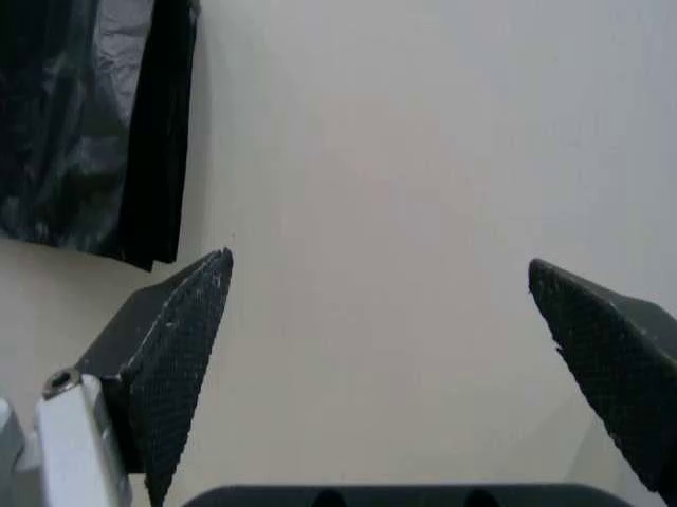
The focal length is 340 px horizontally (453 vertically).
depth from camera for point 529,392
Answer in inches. Approximately 22.3 in.
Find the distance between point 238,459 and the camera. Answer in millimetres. It's about 546 mm away.
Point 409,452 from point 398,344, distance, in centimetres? roughly 13.9 cm
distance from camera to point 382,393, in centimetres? 55.3 cm from the camera.
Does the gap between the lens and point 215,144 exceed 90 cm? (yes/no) No
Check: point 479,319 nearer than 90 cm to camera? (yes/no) Yes
